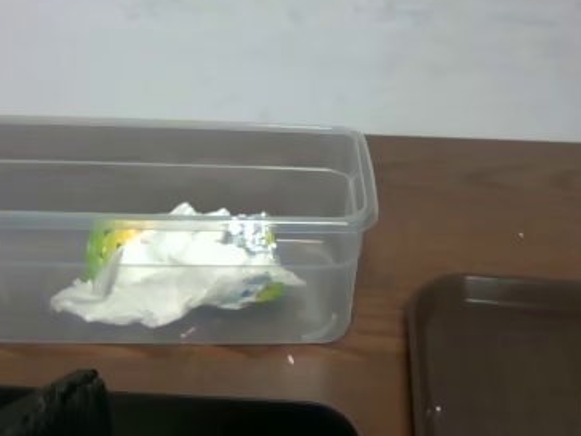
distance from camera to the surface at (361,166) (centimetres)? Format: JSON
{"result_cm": 32.3}
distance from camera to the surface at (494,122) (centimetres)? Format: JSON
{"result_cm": 60.1}
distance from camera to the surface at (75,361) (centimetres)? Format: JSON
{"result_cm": 32.4}
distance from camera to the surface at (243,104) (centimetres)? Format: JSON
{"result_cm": 60.9}
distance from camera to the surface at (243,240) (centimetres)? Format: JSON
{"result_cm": 28.5}
